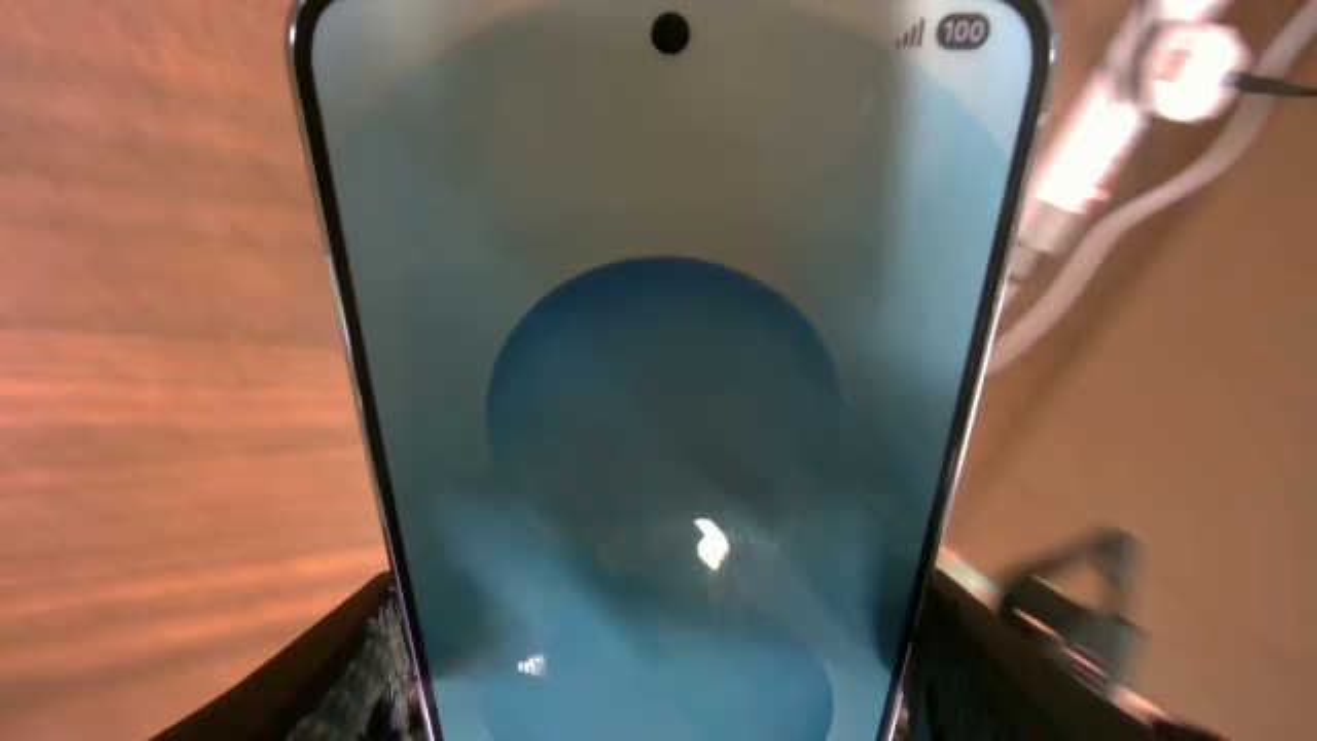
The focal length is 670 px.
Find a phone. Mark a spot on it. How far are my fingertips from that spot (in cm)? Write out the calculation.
Where the fingertips would meet: at (653, 608), depth ≈ 9.5 cm
Phone: at (669, 196), depth ≈ 6.7 cm
Forward = object depth - fingertip depth = 6.7 - 9.5 = -2.8 cm
Right of the fingertips ≈ 0.2 cm
Down from the fingertips ≈ -5.1 cm
Distance = √(forward² + right² + down²) = √((-2.8)² + 0.2² + (-5.1)²) = 5.8 cm
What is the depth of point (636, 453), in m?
0.077
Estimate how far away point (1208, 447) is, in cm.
71.5
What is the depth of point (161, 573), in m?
0.224
